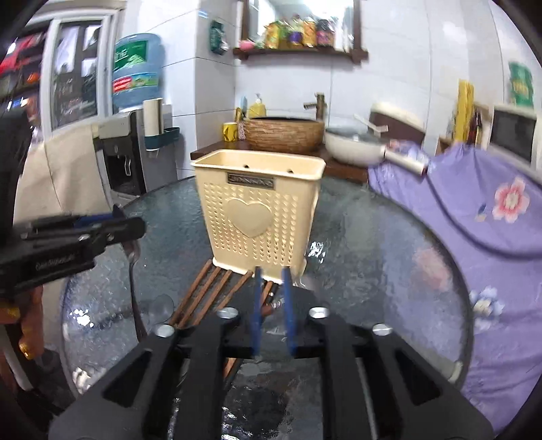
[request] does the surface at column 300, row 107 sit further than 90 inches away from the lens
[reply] no
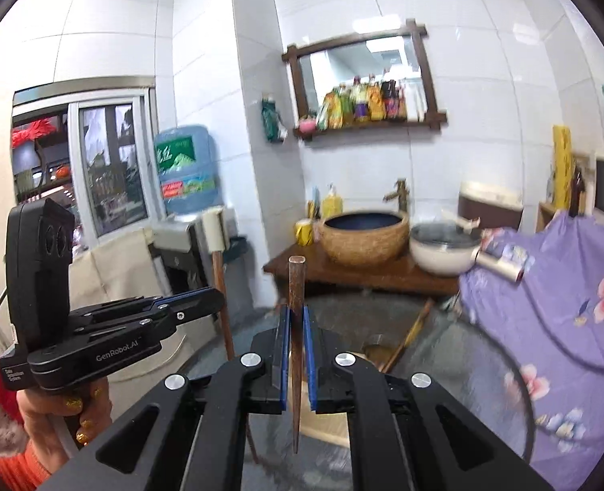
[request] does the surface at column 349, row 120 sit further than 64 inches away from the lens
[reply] no
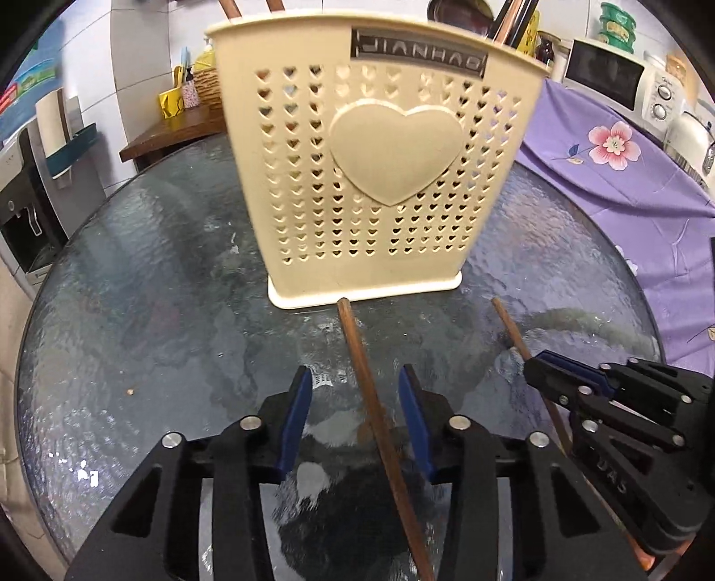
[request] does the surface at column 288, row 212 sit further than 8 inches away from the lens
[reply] no
